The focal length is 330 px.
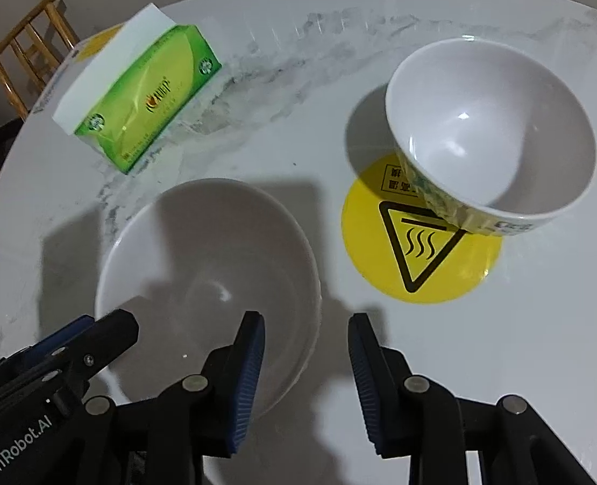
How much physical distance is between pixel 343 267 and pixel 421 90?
10.9 centimetres

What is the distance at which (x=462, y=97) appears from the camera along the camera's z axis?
0.171 m

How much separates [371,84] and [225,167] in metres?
0.126

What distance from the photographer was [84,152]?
293 millimetres

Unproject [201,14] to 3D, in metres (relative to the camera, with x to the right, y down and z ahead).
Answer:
(-0.125, -0.287, 0.333)

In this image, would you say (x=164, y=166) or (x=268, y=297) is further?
(x=164, y=166)

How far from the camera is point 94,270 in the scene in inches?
9.20

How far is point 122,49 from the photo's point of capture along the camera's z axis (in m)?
0.211

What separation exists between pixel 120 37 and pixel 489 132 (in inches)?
11.67

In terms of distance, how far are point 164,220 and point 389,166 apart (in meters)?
0.137

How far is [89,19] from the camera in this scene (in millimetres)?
851

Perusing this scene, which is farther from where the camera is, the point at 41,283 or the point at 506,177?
the point at 41,283

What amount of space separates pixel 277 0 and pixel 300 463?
425 millimetres

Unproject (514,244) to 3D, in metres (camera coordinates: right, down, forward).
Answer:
(0.126, 0.002, 0.163)

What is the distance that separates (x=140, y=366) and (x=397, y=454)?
135 mm

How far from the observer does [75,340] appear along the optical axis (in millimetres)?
107

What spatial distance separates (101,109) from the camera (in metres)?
0.216

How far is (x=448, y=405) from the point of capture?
6.6 cm

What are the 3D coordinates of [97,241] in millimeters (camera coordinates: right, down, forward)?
(-170, 0, 243)

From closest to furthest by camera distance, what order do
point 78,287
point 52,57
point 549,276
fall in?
point 549,276 → point 78,287 → point 52,57

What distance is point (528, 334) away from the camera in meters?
0.145

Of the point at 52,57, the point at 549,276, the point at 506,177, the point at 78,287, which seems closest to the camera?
the point at 549,276

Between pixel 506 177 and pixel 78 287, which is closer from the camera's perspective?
pixel 506 177
